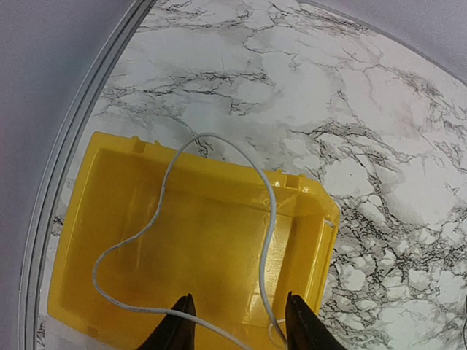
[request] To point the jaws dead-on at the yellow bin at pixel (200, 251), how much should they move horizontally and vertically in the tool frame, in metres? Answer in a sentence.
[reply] The in-plane displacement from the gripper axis to the yellow bin at pixel (200, 251) amounts to 0.032 metres left and 0.048 metres down.
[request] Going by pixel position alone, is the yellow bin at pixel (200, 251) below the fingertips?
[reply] No.
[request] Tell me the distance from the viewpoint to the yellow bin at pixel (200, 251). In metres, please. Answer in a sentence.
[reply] The distance between the camera and the yellow bin at pixel (200, 251) comes out to 0.195 metres.
